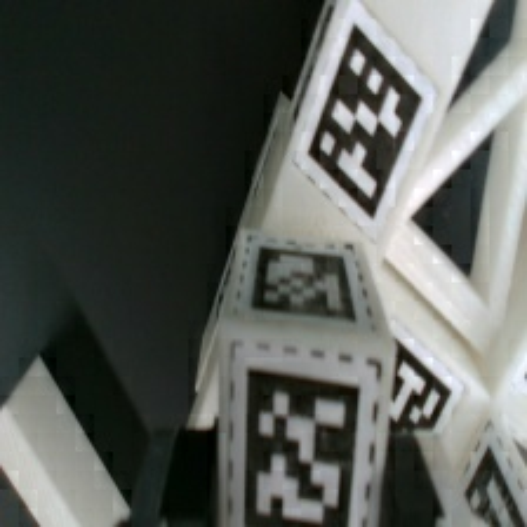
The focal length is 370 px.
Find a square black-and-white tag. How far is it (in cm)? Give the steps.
Position in the image: (365, 111)
Edge pixels: (307, 97), (417, 138)
Size in pixels = √((417 - 307)² + (138 - 97)²) = 117 px
Actual size ≈ 2.7 cm
Distance from the camera = focal length · actual size / size in pixels = 370 · 2.7 / 117 = 8.5 cm
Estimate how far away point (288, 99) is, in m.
0.183
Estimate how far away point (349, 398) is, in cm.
6.4
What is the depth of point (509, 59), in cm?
9.7
